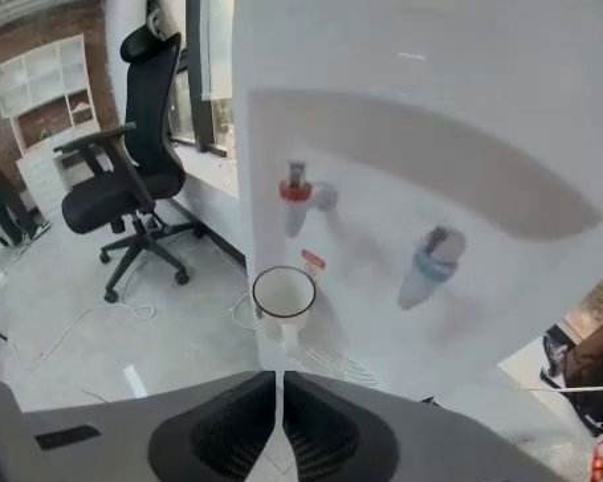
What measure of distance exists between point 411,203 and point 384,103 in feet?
0.207

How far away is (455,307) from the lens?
0.125m

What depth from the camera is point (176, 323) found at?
0.702 meters

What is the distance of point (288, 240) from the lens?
0.238m

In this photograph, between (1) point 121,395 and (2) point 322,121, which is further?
(1) point 121,395

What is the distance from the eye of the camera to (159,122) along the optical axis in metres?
0.651

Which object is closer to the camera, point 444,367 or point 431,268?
point 431,268

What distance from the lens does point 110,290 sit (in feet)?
2.301

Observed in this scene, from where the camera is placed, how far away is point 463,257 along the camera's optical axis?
110 mm

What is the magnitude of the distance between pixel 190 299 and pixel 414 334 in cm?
90.5

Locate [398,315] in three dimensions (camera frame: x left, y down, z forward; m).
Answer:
(-0.093, 0.068, 0.172)

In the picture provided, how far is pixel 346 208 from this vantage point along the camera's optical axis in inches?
6.61

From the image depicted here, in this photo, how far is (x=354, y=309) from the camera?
0.710 ft

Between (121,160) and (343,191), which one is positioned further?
(121,160)

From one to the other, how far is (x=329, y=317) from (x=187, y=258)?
1001 millimetres

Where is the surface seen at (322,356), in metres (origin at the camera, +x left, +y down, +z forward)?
(-0.034, 0.171, 0.266)

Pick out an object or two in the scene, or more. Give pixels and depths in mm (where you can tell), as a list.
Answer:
- red tap (294, 195): 143 mm
- blue tap (434, 261): 115 mm
- white cup (284, 293)
- white water dispenser (485, 96)

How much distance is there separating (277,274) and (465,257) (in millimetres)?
194
